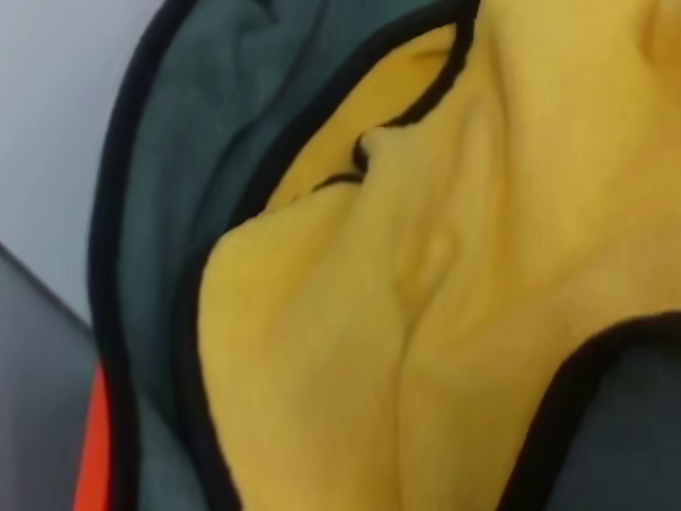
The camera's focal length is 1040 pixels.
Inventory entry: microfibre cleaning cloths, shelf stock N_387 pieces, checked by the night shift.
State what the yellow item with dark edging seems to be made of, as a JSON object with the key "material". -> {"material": "soft fabric"}
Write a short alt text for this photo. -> Close-up of rumpled yellow and grey-green cloth
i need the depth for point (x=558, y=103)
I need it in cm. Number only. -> 31.5
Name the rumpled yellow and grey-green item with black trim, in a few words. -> A cloth, possibly a towel
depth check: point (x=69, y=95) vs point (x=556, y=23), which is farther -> point (x=69, y=95)
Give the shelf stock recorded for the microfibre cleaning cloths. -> N_387 pieces
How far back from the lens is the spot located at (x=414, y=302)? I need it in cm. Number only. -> 28.7
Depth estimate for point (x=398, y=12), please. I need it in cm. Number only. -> 35.5
